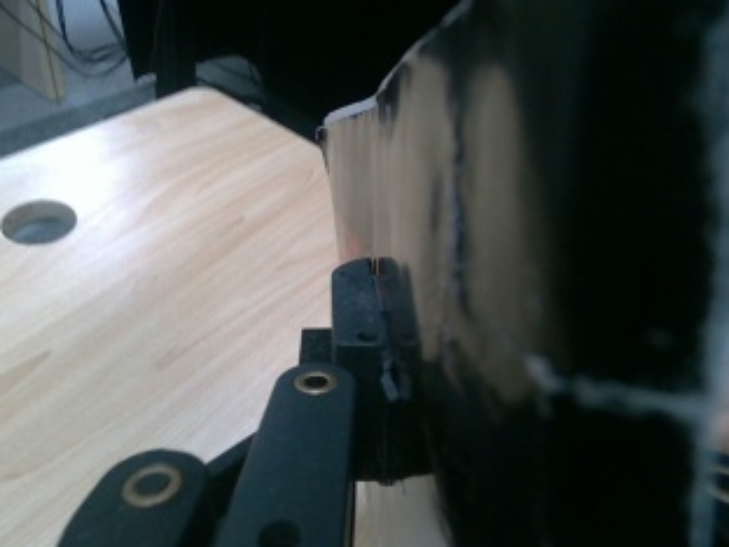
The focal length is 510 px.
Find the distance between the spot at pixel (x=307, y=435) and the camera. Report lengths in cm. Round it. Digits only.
6
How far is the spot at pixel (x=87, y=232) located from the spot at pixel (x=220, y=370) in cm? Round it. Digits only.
16
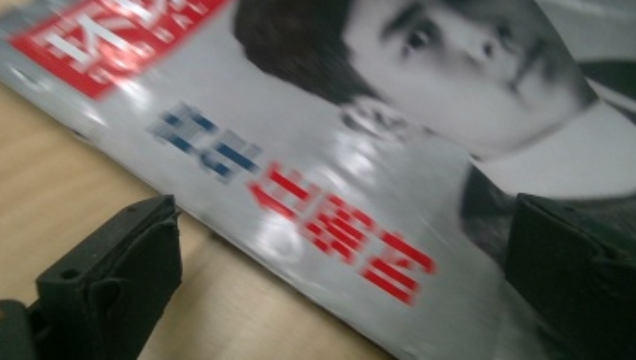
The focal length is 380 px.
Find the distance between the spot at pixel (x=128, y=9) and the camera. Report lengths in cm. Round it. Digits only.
15
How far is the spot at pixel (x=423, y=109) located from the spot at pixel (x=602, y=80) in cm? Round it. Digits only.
8
